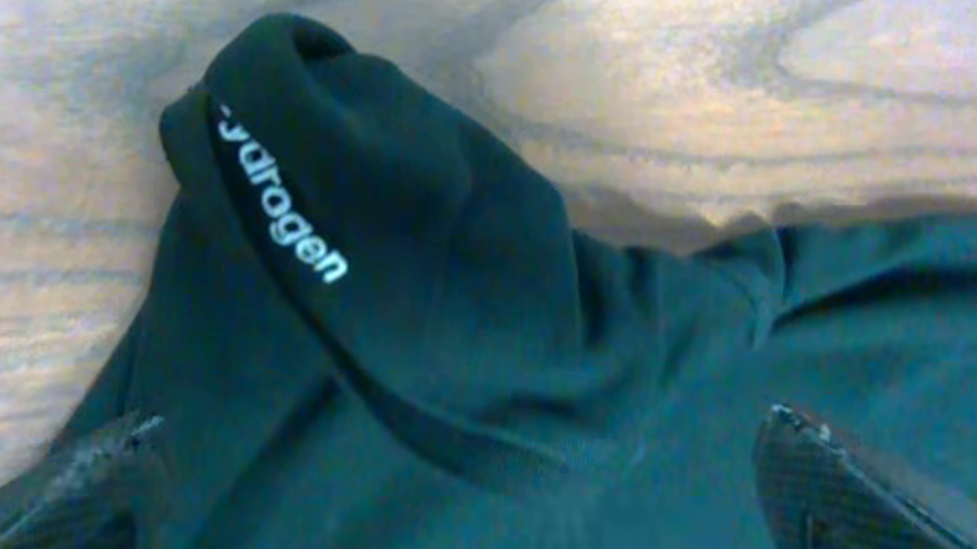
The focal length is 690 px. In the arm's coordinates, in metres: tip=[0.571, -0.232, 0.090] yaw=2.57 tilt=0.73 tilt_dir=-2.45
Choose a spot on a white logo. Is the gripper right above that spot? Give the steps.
White logo: at (283, 212)
Going straight down, the gripper lands at: (383, 411)
Offset right in the image ≈ -0.026 m
Offset up in the image ≈ 0.044 m
Image right, in the arm's axes = (cos(yaw), sin(yaw)) = (cos(2.57), sin(2.57)) = (-0.841, 0.541)
Image up, in the arm's axes = (-sin(yaw), cos(yaw)) = (-0.541, -0.841)
Move = offset right × image right + offset up × image up = -0.026 × (-0.841, 0.541) + 0.044 × (-0.541, -0.841) = (-0.002, -0.051) m
New position = tip + move = (0.571, -0.232) + (-0.002, -0.051) = (0.569, -0.283) m
Length of the move = √((-0.002)² + (-0.051)²) = 0.051 m
Lined up (within 0.02 m)? 0.051 ≥ 0.02, so no
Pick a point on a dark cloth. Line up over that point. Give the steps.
Dark cloth: at (484, 347)
Going straight down, the gripper lands at: (383, 411)
Offset right in the image ≈ 0.021 m
Offset up in the image ≈ 0.015 m
Image right, in the arm's axes = (cos(yaw), sin(yaw)) = (cos(2.57), sin(2.57)) = (-0.841, 0.541)
Image up, in the arm's axes = (-sin(yaw), cos(yaw)) = (-0.541, -0.841)
Move = offset right × image right + offset up × image up = 0.021 × (-0.841, 0.541) + 0.015 × (-0.541, -0.841) = (-0.026, -0.001) m
New position = tip + move = (0.571, -0.232) + (-0.026, -0.001) = (0.545, -0.233) m
Length of the move = √((-0.026)² + (-0.001)²) = 0.026 m
Already lined up (within 0.02 m)? 0.026 ≥ 0.02, so no
